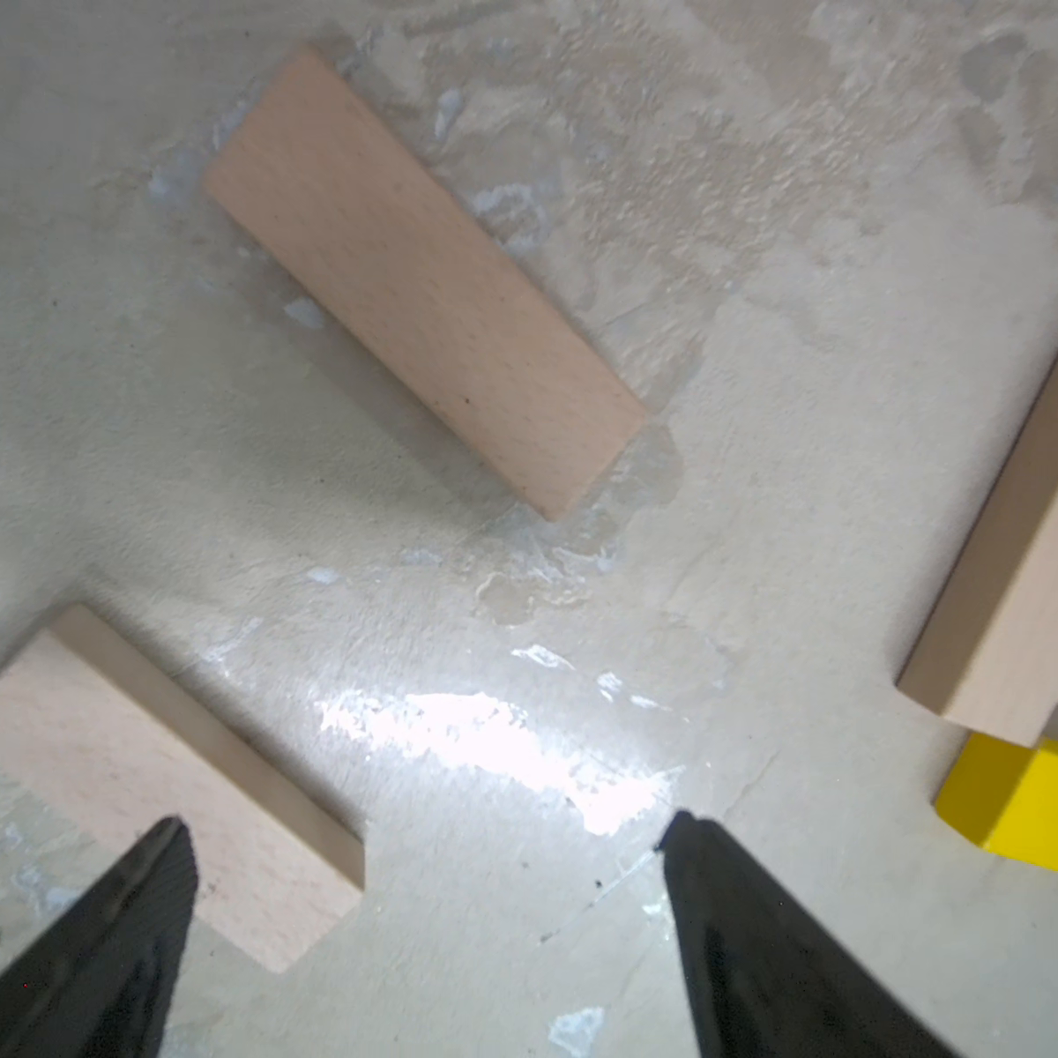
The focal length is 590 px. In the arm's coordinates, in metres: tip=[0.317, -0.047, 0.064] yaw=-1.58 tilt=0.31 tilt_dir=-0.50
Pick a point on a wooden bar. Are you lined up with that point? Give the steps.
Wooden bar: at (316, 178)
Going straight down, the gripper lands at: (421, 696)
Offset right in the image: about -0.018 m
Offset up in the image: about 0.102 m
Image right, in the arm's axes = (cos(yaw), sin(yaw)) = (cos(-1.58), sin(-1.58)) = (-0.009, -1.000)
Image up, in the arm's axes = (-sin(yaw), cos(yaw)) = (1.000, -0.009)
Move = offset right * image right + offset up * image up = -0.018 * (-0.009, -1.000) + 0.102 * (1.000, -0.009) = (0.102, 0.017) m
New position = tip + move = (0.317, -0.047) + (0.102, 0.017) = (0.419, -0.030) m
Length of the move = sqrt(0.102^2 + 0.017^2) = 0.103 m
Lined up (within 0.02 m)? 0.103 >= 0.02, so no
